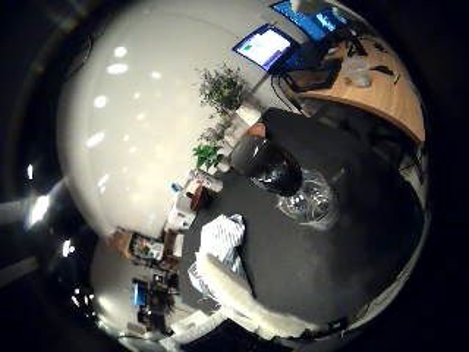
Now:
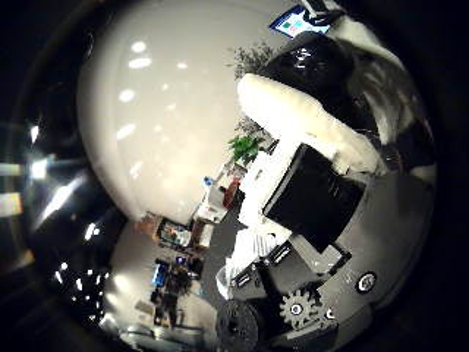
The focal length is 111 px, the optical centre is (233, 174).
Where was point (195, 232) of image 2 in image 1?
[168, 243]
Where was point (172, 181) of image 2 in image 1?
[140, 191]
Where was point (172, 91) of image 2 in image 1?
[143, 101]
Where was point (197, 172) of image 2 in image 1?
[163, 183]
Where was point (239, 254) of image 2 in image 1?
[205, 244]
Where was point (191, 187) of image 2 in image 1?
[159, 198]
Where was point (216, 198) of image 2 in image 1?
[184, 204]
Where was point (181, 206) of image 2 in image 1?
[150, 218]
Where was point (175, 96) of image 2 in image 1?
[145, 107]
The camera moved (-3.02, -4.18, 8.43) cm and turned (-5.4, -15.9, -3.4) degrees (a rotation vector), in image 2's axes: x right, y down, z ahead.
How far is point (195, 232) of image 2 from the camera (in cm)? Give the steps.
Match in image 1: (168, 243)
Lens distortion: too large to triangulate
Depth ≈ 144.4 cm
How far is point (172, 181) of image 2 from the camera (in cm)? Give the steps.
Match in image 1: (140, 191)
Lens distortion: too large to triangulate
Depth ≈ 116.7 cm
